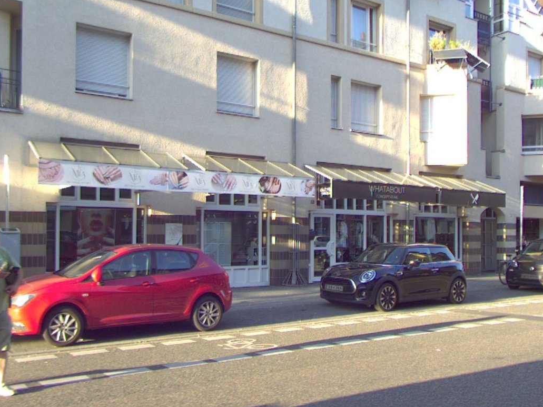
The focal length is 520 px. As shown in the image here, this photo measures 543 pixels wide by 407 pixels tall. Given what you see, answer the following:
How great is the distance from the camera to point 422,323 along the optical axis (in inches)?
364

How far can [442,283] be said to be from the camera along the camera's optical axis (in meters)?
13.0

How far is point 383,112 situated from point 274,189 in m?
6.57

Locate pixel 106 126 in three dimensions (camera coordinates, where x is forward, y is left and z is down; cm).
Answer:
(1264, 413, -186)

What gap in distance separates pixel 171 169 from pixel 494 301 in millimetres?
8065

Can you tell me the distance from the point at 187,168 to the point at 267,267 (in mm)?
4605

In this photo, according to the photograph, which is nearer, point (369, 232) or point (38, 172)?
point (38, 172)

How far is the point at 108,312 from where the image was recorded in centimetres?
774

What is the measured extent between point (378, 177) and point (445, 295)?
14.8ft

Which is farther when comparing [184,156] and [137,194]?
[184,156]

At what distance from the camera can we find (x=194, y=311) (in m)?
8.64

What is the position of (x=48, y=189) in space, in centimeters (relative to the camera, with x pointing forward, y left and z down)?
(1174, 526, -33)

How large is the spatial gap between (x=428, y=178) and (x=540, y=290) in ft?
20.9

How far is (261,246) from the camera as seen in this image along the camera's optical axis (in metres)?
17.2

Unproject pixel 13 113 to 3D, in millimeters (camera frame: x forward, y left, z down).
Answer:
(11341, 5879, -1981)

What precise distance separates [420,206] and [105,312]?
583 inches

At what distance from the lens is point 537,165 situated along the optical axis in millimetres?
23627

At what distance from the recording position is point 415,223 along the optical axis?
76.6 feet

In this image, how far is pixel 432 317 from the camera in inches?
394

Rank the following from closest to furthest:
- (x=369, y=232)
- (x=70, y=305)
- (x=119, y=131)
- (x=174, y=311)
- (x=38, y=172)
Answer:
(x=70, y=305) → (x=174, y=311) → (x=38, y=172) → (x=119, y=131) → (x=369, y=232)

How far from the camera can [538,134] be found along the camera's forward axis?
82.2ft

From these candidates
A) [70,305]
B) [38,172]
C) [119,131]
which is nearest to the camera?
[70,305]

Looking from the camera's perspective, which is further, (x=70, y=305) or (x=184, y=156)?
(x=184, y=156)
